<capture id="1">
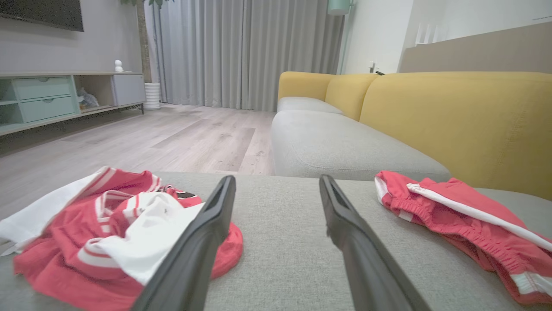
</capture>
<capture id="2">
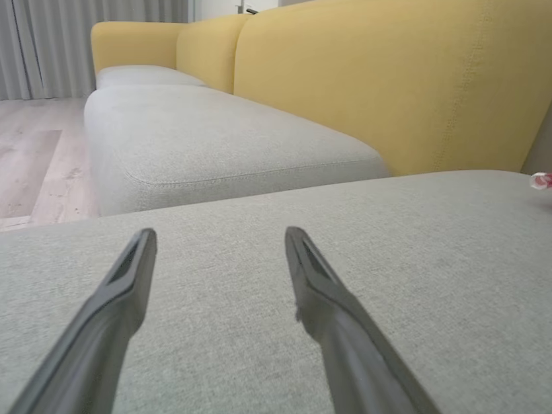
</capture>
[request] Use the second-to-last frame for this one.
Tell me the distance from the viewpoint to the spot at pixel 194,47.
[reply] It's about 3352 millimeters away.
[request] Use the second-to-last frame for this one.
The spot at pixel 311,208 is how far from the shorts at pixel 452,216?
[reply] They're about 191 millimeters apart.
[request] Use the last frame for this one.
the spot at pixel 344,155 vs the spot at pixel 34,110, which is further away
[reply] That would be the spot at pixel 34,110.
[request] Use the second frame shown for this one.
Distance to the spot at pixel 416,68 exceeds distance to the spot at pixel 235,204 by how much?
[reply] About 361 millimeters further away.
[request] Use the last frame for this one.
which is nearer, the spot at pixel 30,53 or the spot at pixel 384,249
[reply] The spot at pixel 384,249, it seems.
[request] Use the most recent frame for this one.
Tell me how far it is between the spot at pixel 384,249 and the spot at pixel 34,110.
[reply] The distance is about 3002 millimeters.
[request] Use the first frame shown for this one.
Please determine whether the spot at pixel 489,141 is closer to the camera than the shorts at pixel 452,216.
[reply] No.
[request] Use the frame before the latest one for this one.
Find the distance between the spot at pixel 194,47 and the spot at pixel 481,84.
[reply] About 3718 millimeters apart.
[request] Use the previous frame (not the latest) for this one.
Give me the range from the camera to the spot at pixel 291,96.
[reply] About 2851 millimeters.
